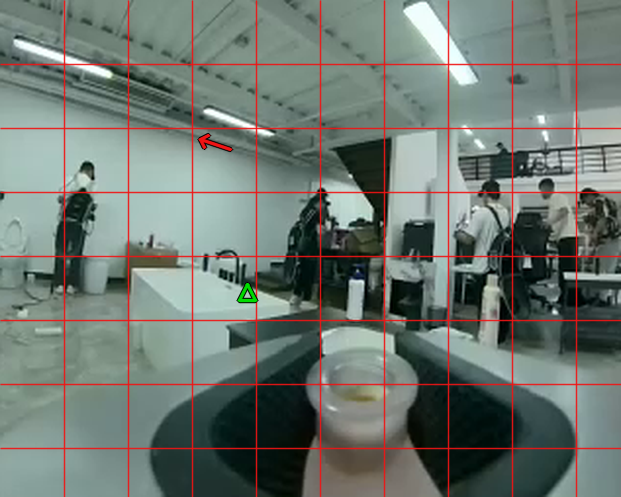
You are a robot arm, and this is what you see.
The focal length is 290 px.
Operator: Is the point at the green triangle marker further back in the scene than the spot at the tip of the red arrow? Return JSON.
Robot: {"result": false}
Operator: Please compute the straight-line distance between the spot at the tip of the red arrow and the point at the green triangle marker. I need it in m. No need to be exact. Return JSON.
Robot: {"result_m": 3.9}
